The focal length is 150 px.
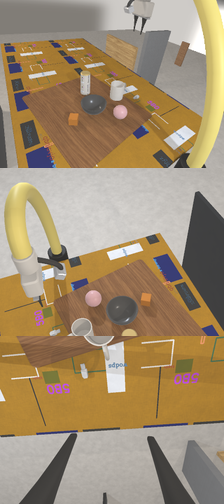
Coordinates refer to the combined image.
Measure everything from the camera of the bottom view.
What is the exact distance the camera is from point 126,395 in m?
0.463

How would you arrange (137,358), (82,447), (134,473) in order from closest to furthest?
(137,358), (82,447), (134,473)

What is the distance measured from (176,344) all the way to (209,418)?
11.05 inches

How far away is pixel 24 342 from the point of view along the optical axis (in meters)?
0.385

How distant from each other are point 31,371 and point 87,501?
2047mm

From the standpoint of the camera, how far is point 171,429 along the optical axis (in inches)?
57.01

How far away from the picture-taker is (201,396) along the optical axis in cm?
46.6

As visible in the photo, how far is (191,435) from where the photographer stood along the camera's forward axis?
4.882ft

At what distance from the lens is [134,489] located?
1904mm

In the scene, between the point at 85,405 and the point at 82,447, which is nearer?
the point at 85,405

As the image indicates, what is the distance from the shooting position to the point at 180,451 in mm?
1592

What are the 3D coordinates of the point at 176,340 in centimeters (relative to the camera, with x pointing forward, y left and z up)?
(38.7, -17.2, 21.3)

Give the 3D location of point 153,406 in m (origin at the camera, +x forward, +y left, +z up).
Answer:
(0.482, -0.138, 0.047)

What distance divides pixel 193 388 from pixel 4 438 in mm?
1748

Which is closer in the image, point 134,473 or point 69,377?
point 69,377

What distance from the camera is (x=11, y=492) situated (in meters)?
1.938

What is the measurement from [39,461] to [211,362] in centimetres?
179.2

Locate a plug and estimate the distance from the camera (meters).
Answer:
[84,371], 0.412 meters
